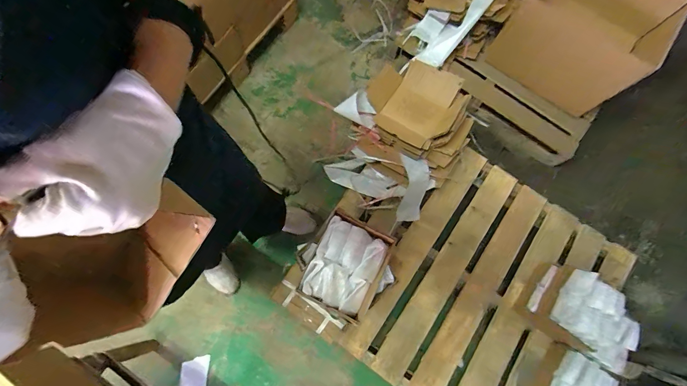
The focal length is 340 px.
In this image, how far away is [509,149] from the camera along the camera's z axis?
4.859ft

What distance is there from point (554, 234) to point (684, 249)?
0.517 m

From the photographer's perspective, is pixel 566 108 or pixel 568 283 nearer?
pixel 568 283

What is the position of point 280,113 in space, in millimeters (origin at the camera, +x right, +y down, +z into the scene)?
(-260, -325, 1388)

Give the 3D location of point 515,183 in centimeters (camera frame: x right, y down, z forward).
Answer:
(64.0, -3.5, 125.9)

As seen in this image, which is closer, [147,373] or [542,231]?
[147,373]

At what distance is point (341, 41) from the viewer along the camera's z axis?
1.479 meters

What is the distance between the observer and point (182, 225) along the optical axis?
391mm

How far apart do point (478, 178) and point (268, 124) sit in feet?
2.783

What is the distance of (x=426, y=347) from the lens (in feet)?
3.706

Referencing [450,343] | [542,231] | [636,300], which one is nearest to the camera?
[450,343]

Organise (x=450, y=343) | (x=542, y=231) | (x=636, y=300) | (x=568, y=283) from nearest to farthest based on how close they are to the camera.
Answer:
(x=568, y=283)
(x=450, y=343)
(x=542, y=231)
(x=636, y=300)

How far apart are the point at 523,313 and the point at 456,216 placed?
393 millimetres

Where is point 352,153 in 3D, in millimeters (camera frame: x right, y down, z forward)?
(32, -136, 1167)

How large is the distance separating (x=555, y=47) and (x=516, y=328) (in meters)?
1.023

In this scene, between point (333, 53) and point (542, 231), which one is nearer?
point (542, 231)

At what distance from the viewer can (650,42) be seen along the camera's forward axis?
3.913ft

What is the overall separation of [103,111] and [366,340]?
40.56 inches

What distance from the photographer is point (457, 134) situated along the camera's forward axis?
1102 mm

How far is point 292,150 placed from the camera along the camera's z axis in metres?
1.352

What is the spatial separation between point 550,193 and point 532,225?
0.326 metres

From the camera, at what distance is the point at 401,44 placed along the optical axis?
4.438 feet

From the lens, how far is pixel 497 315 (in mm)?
1165
